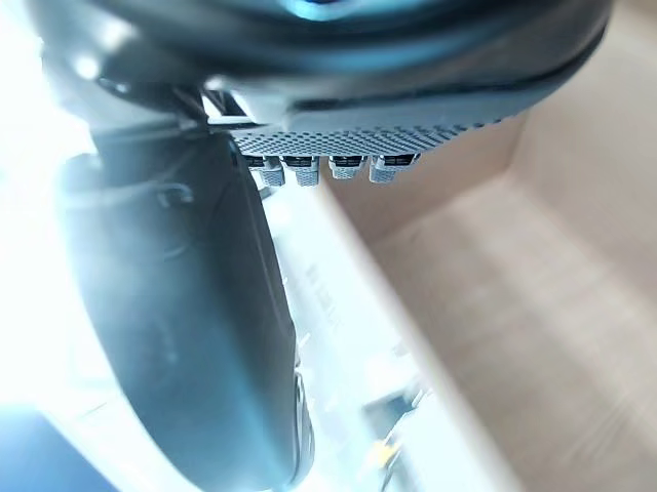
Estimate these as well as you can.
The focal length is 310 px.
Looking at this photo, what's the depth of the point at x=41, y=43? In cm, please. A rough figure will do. 4 cm.
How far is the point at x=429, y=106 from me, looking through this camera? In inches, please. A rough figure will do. 2 in.
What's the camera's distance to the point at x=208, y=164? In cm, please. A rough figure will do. 5 cm.
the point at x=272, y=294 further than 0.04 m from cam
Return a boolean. True
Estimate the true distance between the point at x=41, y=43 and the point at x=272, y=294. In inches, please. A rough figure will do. 2 in.
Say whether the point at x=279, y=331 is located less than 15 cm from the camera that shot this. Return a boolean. True
